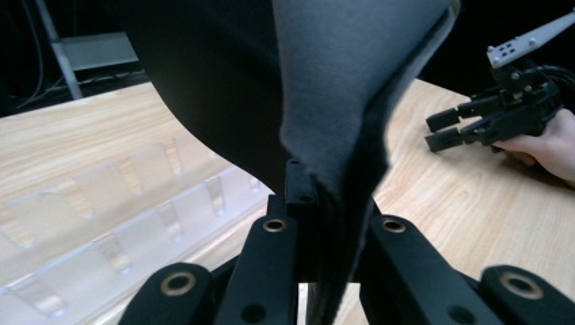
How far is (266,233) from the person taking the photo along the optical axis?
71 millimetres

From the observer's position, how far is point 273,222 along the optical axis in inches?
3.01

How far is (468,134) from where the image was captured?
1.325 ft

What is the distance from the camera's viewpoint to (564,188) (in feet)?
1.36

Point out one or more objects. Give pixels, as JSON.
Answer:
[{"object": "cloth", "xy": [353, 87]}, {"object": "clear plastic rack", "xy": [102, 224]}]

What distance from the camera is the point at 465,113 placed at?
426mm

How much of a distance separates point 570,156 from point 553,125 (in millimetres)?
43

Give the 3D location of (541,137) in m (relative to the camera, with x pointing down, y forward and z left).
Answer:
(-0.033, 0.376, -0.327)

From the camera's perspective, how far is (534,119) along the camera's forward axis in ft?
1.19

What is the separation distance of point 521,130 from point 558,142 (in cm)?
4.4

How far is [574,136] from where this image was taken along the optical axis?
36.1 centimetres

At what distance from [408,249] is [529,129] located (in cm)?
42.1

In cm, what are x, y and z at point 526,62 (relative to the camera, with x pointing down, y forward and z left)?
(-11.9, 34.7, -28.4)

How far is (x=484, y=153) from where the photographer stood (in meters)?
0.47
